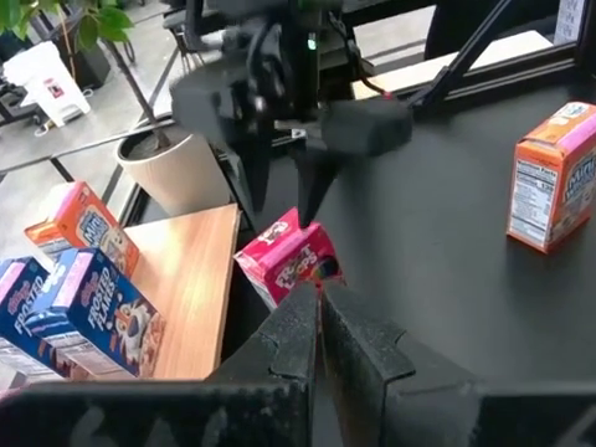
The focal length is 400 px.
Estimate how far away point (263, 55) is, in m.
0.253
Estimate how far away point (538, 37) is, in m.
0.670
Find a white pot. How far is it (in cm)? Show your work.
Location: (180, 178)
Endpoints: (139, 186), (219, 167)
Span in pixels = √((219 − 139)² + (186 − 167)²) = 82 px
Real span ≈ 10.9 cm
Distance from the camera = focal length × real span / span in pixels = 400 × 10.9 / 82 = 53.2 cm
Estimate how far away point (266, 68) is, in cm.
24.1
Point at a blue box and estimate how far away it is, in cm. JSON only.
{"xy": [97, 320], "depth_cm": 33.0}
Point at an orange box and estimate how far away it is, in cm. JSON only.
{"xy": [564, 149], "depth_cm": 31.8}
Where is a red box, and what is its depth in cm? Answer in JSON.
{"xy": [287, 256], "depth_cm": 33.6}
